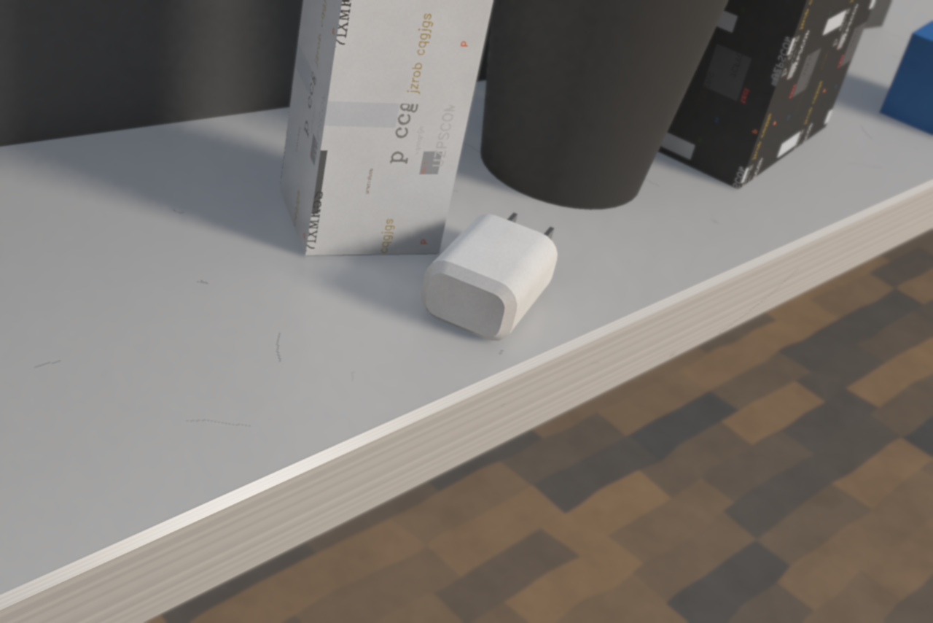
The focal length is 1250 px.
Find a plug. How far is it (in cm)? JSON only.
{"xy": [490, 276], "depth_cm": 35.1}
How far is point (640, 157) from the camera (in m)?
0.432
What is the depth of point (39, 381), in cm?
30.8
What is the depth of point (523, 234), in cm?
37.4
